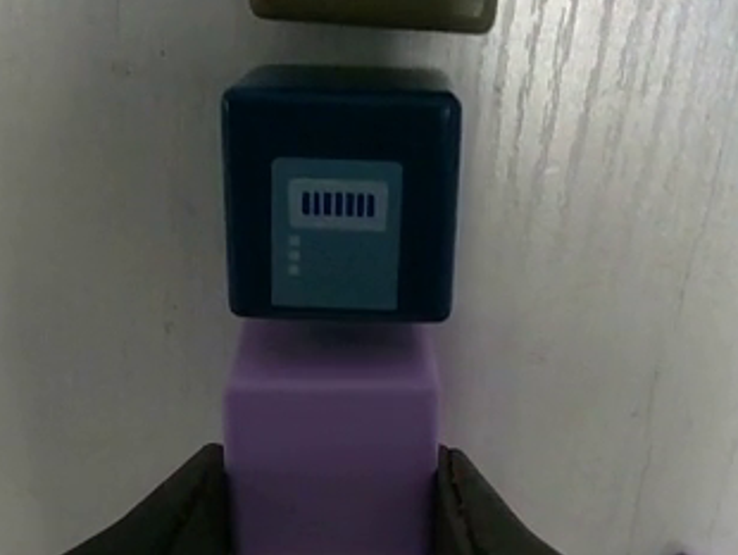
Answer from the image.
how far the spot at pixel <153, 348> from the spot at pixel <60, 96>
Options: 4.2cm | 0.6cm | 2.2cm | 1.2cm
4.2cm
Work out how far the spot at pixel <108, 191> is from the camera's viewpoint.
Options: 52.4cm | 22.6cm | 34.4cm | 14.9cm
14.9cm
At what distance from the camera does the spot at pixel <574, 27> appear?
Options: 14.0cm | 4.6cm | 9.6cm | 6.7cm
14.0cm
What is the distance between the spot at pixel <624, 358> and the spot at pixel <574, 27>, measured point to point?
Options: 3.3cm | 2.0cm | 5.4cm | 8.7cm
5.4cm
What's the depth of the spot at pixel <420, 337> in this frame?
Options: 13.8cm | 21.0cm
13.8cm
